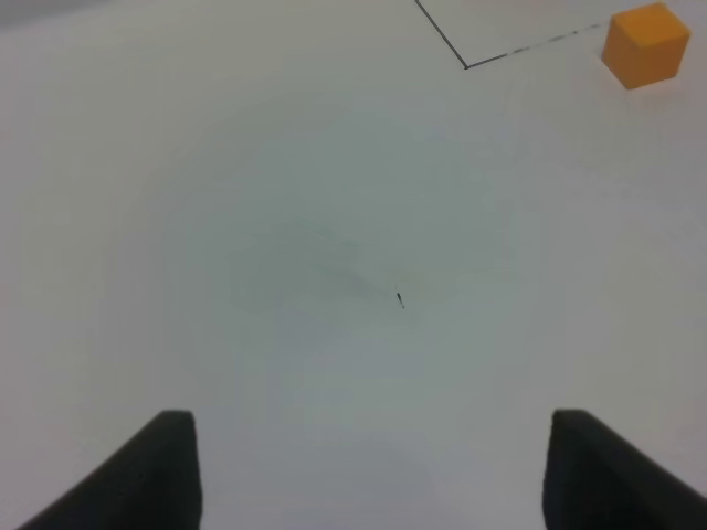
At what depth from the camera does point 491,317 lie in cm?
39.4

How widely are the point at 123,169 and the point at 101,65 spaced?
0.118 meters

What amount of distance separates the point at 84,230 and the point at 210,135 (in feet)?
0.364

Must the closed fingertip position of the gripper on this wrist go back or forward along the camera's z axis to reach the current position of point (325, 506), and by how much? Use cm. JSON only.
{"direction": "forward", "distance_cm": 21.7}

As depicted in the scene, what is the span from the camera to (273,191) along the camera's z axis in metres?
0.456

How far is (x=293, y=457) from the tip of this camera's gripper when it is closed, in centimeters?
24.5

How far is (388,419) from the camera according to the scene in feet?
1.194

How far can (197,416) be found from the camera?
37.1 centimetres

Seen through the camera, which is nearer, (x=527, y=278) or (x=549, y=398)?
(x=549, y=398)

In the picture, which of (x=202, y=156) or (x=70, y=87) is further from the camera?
(x=70, y=87)

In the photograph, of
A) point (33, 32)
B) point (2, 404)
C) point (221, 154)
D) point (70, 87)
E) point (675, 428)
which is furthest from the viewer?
point (33, 32)

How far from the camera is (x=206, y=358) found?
390 millimetres

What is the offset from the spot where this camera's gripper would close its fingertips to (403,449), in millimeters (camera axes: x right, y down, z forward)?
(20, 65, 231)

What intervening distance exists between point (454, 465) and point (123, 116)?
348 millimetres

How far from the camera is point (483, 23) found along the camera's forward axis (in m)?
0.540

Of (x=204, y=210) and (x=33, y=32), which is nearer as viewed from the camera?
(x=204, y=210)

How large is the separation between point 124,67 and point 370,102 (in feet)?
0.657

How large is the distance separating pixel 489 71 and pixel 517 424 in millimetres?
277

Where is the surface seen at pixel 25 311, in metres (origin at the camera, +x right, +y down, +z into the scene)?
(-0.204, 0.026, 0.413)

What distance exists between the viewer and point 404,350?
38.6 cm

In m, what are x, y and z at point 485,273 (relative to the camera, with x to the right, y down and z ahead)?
(0.077, 0.002, 0.411)

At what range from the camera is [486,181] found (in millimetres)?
451

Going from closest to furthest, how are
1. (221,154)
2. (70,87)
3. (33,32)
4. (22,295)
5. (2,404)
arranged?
(2,404)
(22,295)
(221,154)
(70,87)
(33,32)

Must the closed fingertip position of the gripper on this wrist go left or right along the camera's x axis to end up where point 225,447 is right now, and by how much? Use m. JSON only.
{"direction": "left", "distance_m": 0.075}

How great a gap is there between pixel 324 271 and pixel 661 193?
0.733 feet

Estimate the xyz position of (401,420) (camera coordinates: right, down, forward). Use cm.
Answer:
(2.3, 8.2, 36.3)

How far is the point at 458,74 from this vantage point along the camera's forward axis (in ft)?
1.669
